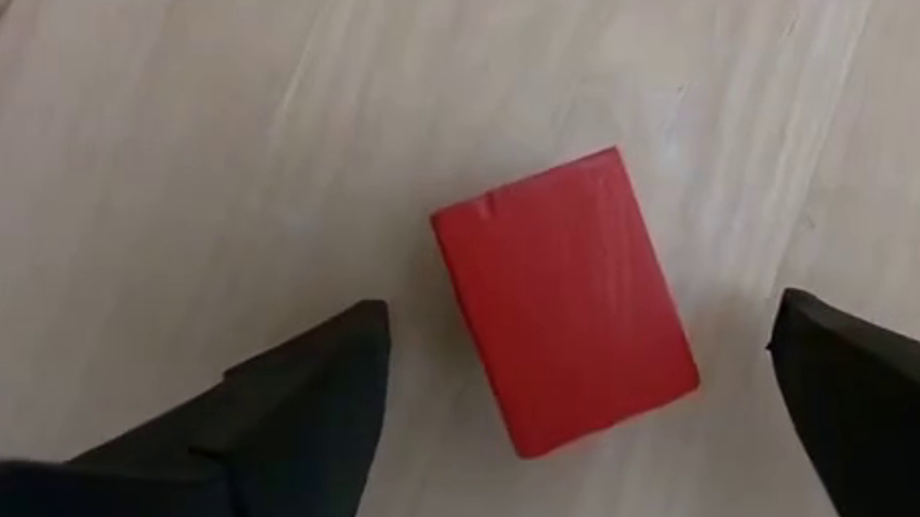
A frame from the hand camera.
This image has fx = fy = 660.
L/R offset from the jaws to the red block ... 0.004 metres to the left
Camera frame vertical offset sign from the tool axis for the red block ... up
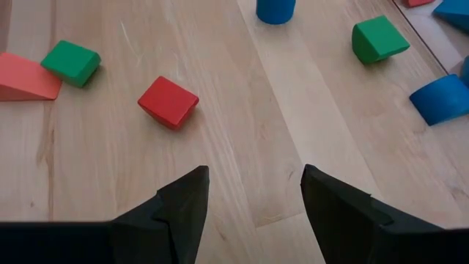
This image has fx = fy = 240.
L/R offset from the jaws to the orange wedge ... 0.187 metres to the left
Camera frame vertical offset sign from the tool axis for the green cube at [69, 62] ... up
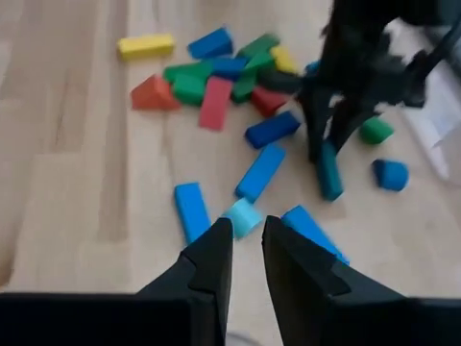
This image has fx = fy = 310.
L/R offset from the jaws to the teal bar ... 0.106 metres to the right
